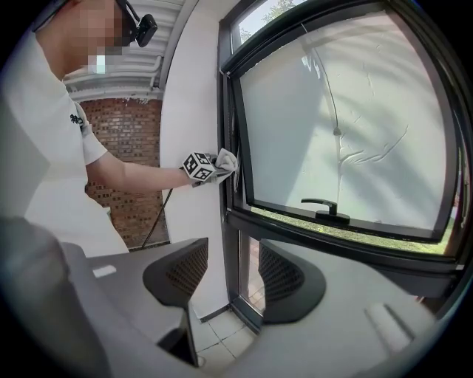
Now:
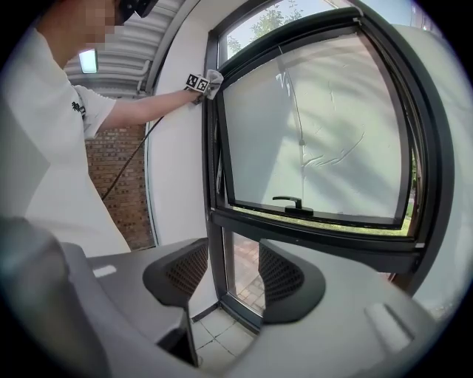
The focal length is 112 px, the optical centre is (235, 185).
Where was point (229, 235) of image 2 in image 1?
[246, 238]
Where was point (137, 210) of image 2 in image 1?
[153, 205]
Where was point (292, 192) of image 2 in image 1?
[326, 194]
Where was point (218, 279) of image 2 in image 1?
[231, 282]
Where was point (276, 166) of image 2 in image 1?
[306, 162]
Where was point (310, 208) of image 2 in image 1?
[346, 215]
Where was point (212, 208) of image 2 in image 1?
[228, 209]
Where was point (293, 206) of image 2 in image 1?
[326, 211]
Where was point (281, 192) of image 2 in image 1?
[313, 194]
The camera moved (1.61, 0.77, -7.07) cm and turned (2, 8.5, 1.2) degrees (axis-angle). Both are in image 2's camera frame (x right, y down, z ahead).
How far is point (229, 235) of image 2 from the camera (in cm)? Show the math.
Same point in image 1: (246, 238)
Lens distortion: small
With the camera's turn undone = (246, 238) rotated by (-2, -8.5, -1.2) degrees = (231, 243)
Shift in y = 243 - 235 = 8 px, too small to triangulate
Depth ≈ 66.5 cm
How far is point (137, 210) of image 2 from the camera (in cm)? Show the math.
Same point in image 1: (153, 205)
Lens distortion: too large to triangulate
Depth ≈ 116.2 cm
